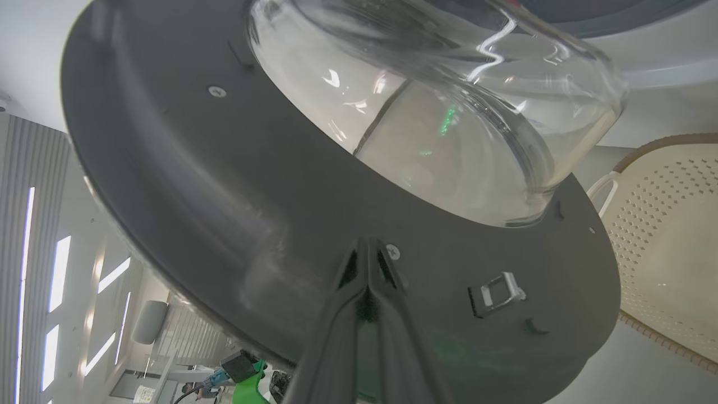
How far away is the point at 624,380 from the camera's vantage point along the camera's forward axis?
44.2cm

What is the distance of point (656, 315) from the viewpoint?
0.324m

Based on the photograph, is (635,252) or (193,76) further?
(635,252)

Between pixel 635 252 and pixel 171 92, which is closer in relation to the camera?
pixel 171 92

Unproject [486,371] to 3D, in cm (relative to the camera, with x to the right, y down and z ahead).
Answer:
(5.7, 6.5, 12.1)

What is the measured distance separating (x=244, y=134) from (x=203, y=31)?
77 mm

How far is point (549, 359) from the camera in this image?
0.444 feet

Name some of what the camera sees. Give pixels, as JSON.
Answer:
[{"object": "metal latch", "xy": [496, 292]}, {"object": "glass bowl", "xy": [449, 141]}]

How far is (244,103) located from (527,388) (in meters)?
0.194

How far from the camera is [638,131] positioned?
42.1cm

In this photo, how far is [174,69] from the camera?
12.8 centimetres

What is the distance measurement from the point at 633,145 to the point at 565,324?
0.549m

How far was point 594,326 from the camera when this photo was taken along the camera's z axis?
15.9 cm

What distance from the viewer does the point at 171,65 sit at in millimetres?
129

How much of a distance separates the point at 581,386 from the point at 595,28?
59.2 cm

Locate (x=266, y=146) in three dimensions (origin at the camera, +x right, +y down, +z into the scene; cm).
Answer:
(-4.3, -3.7, 12.8)

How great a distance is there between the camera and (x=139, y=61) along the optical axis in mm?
123

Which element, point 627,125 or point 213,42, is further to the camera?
point 627,125
